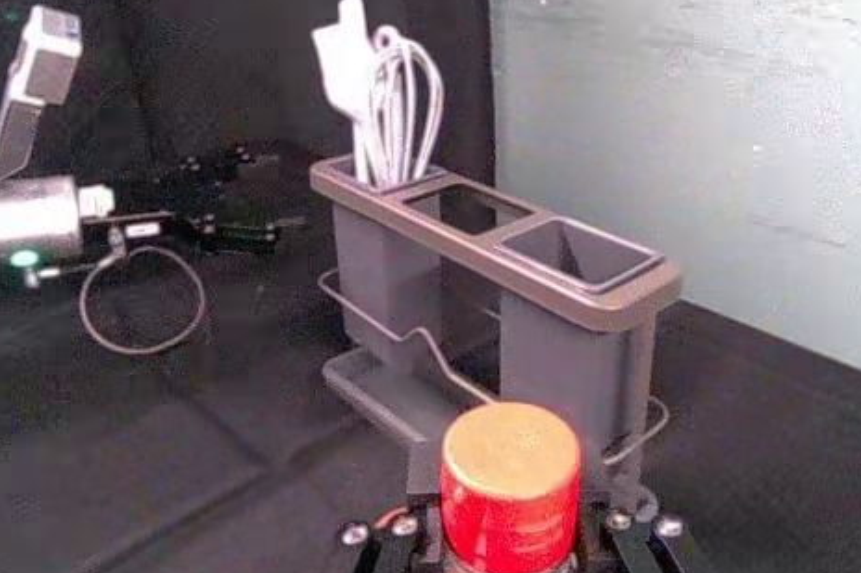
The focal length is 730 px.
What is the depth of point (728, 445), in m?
0.453
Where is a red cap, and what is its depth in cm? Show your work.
Position in the image: (513, 455)
Edges: (442, 490), (578, 490)
Size in the image = 578 - 442 = 136 px
Actual size: about 2.3 cm
Depth = focal length * actual size / size in the image = 730 * 2.3 / 136 = 12.3 cm
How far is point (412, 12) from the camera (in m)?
1.038
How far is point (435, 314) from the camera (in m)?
0.468
